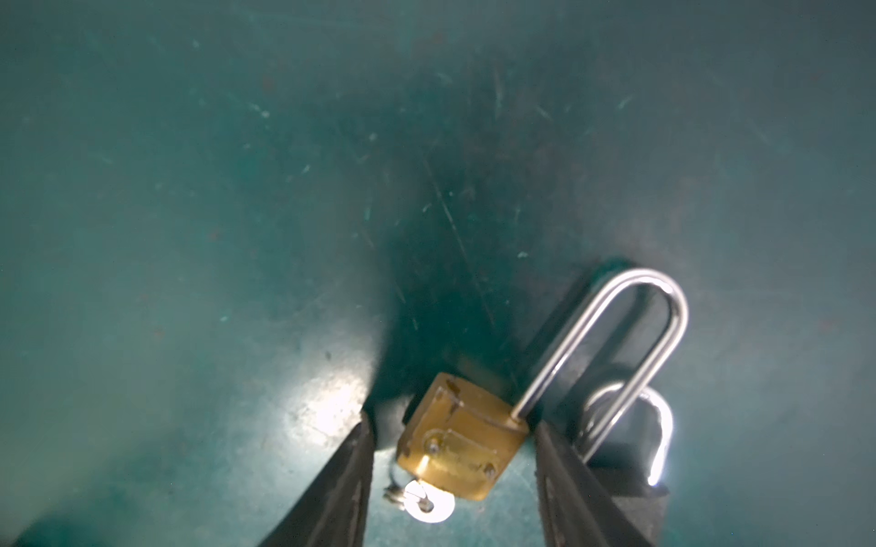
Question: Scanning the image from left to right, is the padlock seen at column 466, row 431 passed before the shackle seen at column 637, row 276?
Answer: yes

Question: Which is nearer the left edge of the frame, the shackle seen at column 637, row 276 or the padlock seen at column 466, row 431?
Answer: the padlock

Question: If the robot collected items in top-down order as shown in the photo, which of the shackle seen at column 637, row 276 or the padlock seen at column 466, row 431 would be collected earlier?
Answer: the shackle

